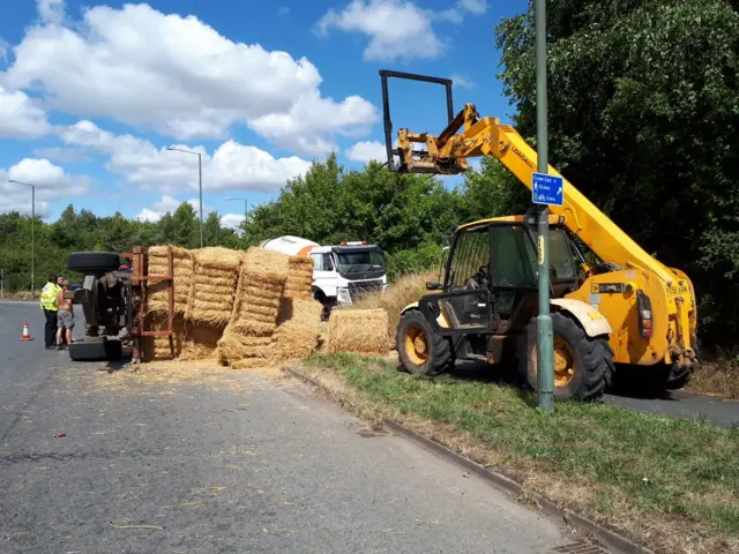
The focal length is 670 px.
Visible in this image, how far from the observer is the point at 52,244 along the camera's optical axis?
7312 centimetres

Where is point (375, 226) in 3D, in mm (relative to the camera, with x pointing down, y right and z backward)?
(-2318, 293, -30938)

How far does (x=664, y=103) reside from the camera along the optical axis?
399 inches

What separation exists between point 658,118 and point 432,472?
737 cm

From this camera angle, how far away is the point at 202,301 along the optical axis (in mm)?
12906

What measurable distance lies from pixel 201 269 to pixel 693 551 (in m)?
10.4

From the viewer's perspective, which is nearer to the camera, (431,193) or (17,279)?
(431,193)

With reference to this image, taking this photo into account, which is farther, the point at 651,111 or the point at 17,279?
the point at 17,279

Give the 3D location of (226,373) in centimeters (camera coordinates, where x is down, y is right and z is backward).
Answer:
(179, -264, -1241)

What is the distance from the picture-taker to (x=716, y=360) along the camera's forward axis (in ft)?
33.4

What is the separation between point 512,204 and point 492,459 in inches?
385

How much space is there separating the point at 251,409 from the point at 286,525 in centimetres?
446

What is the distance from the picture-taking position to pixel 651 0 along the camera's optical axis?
35.9 ft

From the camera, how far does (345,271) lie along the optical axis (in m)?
22.2

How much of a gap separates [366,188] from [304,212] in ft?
19.4

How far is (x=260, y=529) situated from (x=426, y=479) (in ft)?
5.72

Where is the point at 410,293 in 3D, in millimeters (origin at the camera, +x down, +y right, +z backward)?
(432, 1057, -17281)

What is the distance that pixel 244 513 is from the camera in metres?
5.12

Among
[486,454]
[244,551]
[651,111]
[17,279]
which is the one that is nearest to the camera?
[244,551]

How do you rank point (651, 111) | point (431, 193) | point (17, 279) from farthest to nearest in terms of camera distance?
1. point (17, 279)
2. point (431, 193)
3. point (651, 111)

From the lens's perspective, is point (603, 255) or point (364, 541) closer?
point (364, 541)

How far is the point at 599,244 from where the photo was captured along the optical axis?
30.9 feet

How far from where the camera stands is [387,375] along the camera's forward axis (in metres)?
10.8
